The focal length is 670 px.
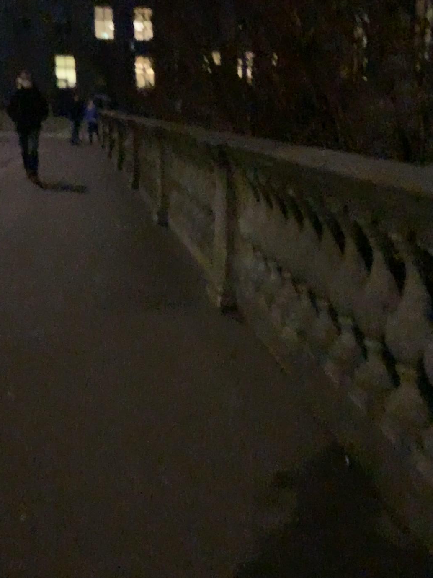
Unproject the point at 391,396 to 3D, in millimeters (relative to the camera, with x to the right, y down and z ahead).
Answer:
(605, 370, 2360)

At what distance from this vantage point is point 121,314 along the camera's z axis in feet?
14.2

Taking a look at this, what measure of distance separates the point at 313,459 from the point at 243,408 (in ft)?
1.74

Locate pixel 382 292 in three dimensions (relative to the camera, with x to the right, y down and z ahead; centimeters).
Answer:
(59, 1, 239)

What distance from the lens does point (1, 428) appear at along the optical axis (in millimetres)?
2896

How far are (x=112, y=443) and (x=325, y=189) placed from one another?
1316 millimetres

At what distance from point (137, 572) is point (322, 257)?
152cm

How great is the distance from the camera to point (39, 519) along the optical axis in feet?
7.45

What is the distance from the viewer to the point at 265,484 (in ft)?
8.00

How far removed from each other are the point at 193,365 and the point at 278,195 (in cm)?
97

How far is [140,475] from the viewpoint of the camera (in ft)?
8.27

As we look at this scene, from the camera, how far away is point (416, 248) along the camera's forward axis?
208 cm

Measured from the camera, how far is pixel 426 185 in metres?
1.87

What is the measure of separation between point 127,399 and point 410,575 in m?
1.54

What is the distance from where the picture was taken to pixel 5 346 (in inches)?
151

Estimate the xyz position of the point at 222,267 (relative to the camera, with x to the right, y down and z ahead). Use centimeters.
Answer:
(4, -14, 449)

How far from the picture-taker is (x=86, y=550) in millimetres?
2115

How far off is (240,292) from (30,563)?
2349mm
